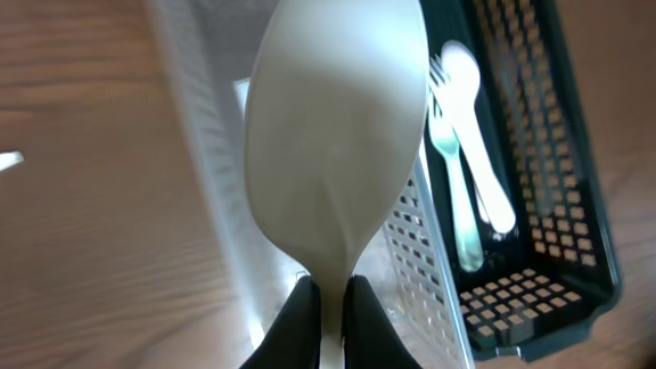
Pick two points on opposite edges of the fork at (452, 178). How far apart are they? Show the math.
True size ~ 15.3 cm
Endpoints: (434, 97), (474, 270)
Size in the image = sqrt((474 - 434)**2 + (270 - 97)**2) = 178 px
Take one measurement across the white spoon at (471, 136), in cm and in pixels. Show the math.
True size ~ 16.5 cm
Endpoints: (448, 43), (494, 229)
Size in the image = sqrt((494 - 448)**2 + (229 - 43)**2) = 192 px
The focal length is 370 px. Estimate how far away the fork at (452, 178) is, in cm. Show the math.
Distance = focal length * true size / size in the image = 370 * 15.3 / 178 = 31.8 cm
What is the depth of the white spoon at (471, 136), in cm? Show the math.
Distance = focal length * true size / size in the image = 370 * 16.5 / 192 = 31.8 cm
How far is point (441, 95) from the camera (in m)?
0.308
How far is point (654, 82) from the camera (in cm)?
35.8
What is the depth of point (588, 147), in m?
0.253
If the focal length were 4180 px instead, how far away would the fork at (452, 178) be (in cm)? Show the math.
Distance = focal length * true size / size in the image = 4180 * 15.3 / 178 = 359.3 cm
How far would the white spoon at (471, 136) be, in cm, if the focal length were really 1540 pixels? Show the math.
Distance = focal length * true size / size in the image = 1540 * 16.5 / 192 = 132.3 cm
